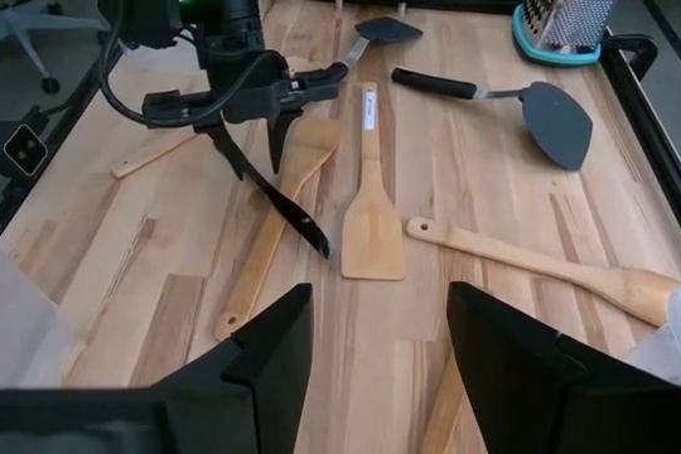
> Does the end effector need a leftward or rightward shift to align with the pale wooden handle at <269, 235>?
Left
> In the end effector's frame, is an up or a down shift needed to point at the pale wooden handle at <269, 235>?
Down
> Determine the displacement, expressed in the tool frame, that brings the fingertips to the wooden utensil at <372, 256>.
Right by 1cm, down by 12cm and forward by 28cm
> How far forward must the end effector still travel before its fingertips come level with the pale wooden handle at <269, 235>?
Approx. 30cm
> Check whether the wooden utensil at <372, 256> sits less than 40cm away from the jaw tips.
Yes
